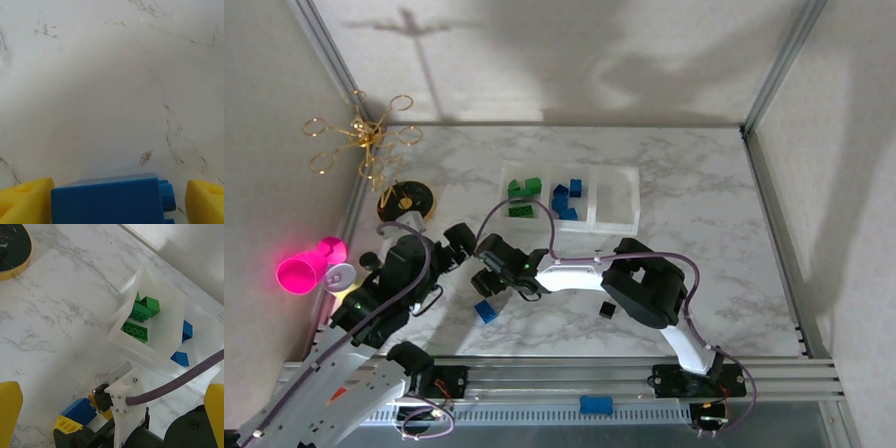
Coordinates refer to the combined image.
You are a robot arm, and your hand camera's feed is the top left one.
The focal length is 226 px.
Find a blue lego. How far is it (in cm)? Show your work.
Location: (108, 208)
Edge pixels: (52, 206), (175, 206)
Span in the image = 175 - 52 = 123 px
Actual span ≈ 4.5 cm
Depth = focal length × actual span / span in the image = 226 × 4.5 / 123 = 8.3 cm
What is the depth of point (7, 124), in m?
0.121
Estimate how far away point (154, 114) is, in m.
0.112
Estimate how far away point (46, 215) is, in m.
0.084
